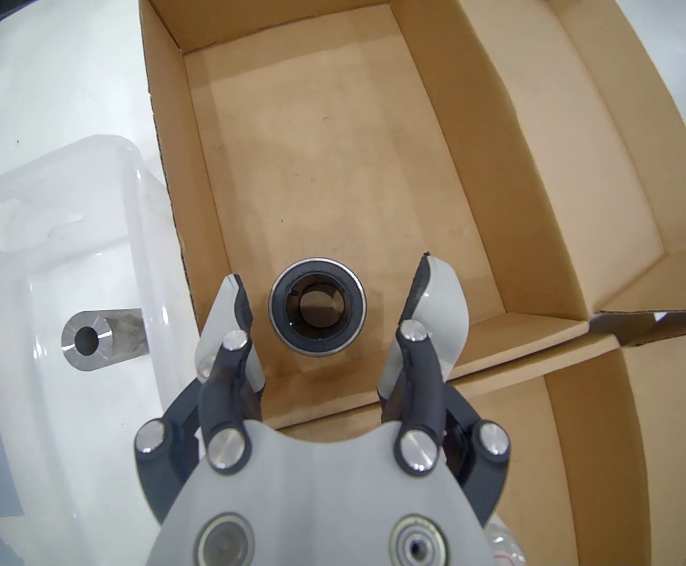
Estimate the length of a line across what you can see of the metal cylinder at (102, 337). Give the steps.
Actual span ≈ 3.6 cm
Edge pixels: (97, 310), (109, 366)
Span in pixels = √((109 − 97)² + (366 − 310)²) = 57 px
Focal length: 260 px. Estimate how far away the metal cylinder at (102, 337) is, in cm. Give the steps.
Depth = focal length × actual span ÷ span in pixels = 260 × 3.6 ÷ 57 = 16.4 cm
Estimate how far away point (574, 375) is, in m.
0.166
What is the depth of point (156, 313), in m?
0.108
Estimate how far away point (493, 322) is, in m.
0.183
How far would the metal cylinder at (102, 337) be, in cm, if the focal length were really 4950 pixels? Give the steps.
Depth = focal length × actual span ÷ span in pixels = 4950 × 3.6 ÷ 57 = 312.6 cm
